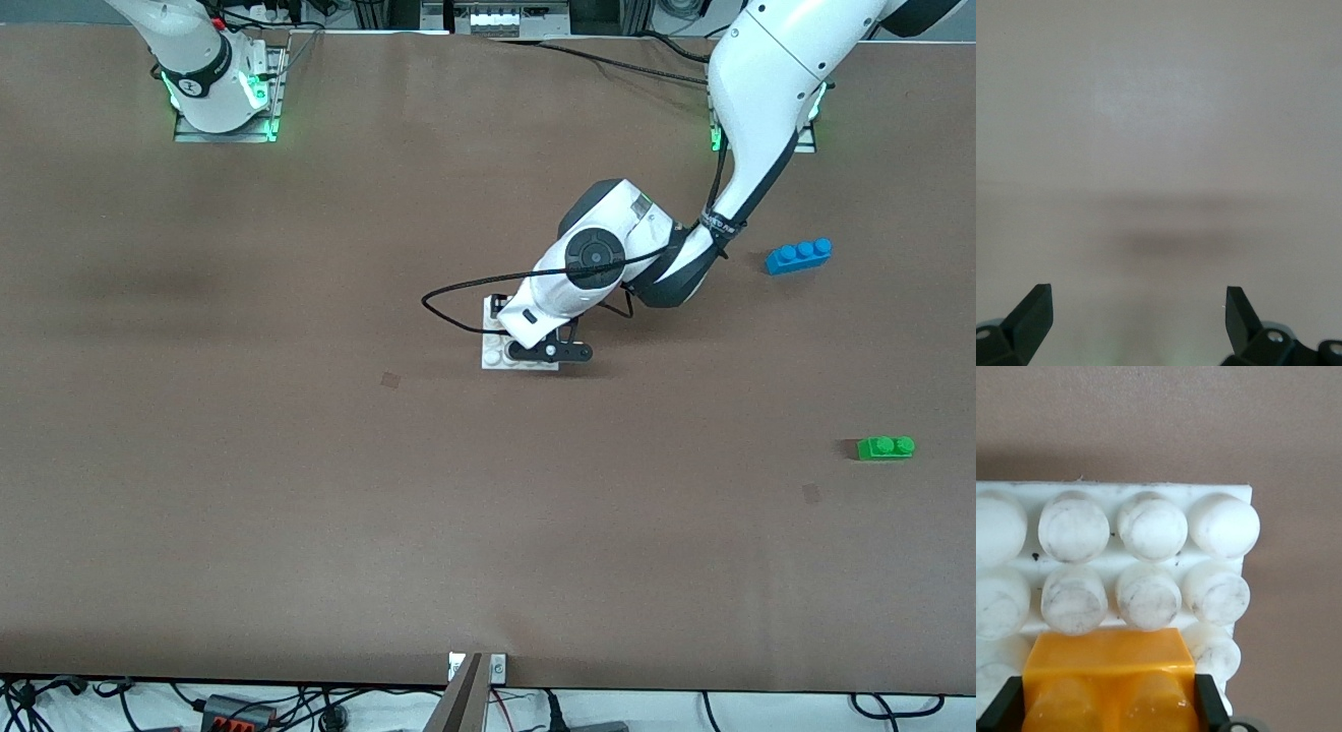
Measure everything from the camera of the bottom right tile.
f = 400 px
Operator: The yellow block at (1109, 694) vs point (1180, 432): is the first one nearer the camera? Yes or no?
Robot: yes
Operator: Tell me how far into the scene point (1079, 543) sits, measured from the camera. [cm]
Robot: 14.9
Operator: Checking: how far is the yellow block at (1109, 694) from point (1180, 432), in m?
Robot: 0.110
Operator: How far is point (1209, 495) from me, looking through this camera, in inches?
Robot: 6.9
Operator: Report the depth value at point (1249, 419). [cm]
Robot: 17.6
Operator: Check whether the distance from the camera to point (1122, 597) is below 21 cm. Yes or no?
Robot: yes
